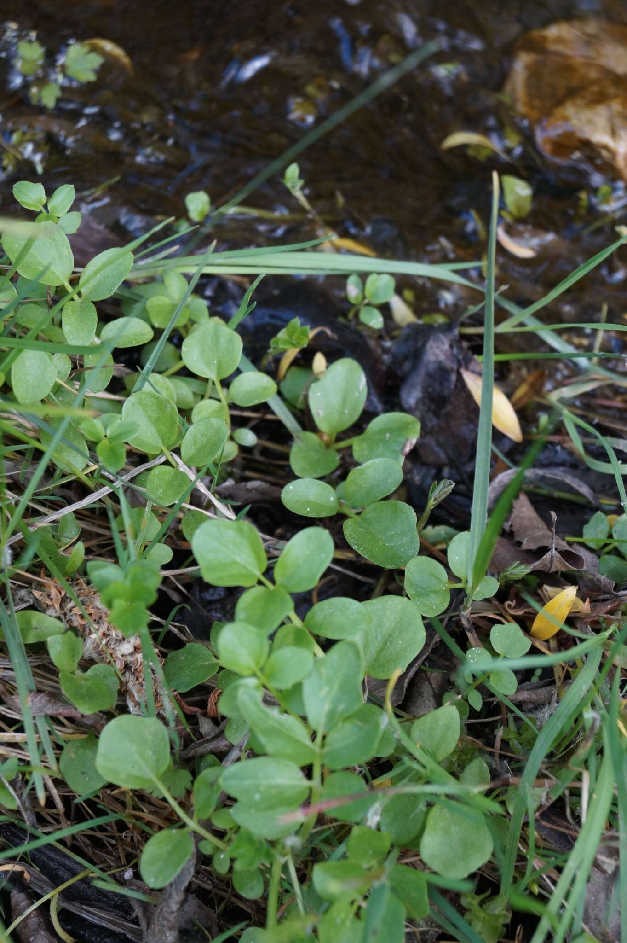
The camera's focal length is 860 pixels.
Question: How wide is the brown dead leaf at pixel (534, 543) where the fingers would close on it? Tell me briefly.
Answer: Around 3 cm across.

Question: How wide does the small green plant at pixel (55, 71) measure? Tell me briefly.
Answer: 3 cm, roughly.

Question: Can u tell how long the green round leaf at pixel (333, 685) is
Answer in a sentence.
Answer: It comes to about 2 cm.

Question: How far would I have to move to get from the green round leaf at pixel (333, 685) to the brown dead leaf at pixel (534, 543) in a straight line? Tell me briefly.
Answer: About 11 cm apart.

